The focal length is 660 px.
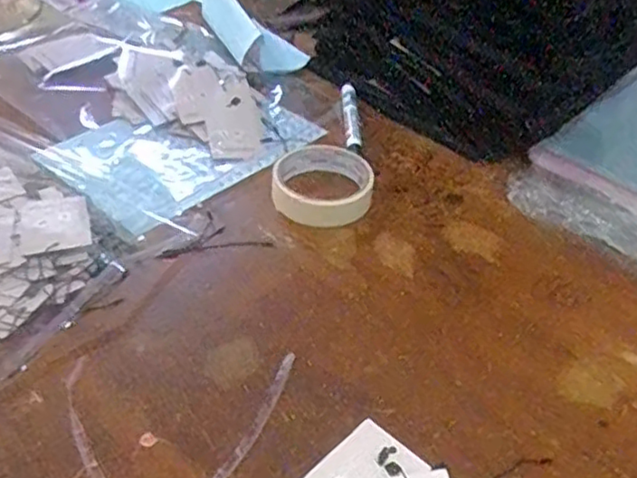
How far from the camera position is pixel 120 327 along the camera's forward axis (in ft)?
1.53

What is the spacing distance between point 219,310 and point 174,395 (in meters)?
0.08

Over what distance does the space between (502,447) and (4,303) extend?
348mm

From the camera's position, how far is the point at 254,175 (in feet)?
2.00

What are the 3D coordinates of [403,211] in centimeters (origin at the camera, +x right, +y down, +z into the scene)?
(7.4, -2.4, 58.1)

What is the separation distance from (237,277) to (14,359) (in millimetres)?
165

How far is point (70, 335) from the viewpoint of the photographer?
1.488ft

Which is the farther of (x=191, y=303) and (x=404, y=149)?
(x=404, y=149)

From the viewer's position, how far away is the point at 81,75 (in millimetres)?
718

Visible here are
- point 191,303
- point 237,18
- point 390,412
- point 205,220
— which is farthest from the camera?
point 237,18

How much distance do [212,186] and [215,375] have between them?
8.18 inches

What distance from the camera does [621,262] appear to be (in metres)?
0.53

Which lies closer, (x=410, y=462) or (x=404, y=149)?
(x=410, y=462)

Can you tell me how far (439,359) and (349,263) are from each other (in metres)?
0.11

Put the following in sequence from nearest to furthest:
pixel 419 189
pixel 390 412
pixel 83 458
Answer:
pixel 83 458
pixel 390 412
pixel 419 189

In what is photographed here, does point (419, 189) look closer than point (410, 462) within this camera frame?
No

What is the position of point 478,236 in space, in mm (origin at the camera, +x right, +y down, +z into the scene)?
(135, -2, 562)

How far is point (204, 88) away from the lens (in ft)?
2.21

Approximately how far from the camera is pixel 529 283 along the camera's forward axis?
52.1 centimetres

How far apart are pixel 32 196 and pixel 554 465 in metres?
0.45

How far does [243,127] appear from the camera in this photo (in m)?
0.65

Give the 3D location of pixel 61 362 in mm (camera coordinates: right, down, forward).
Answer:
(-170, 82, 438)

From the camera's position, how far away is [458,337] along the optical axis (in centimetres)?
48.0
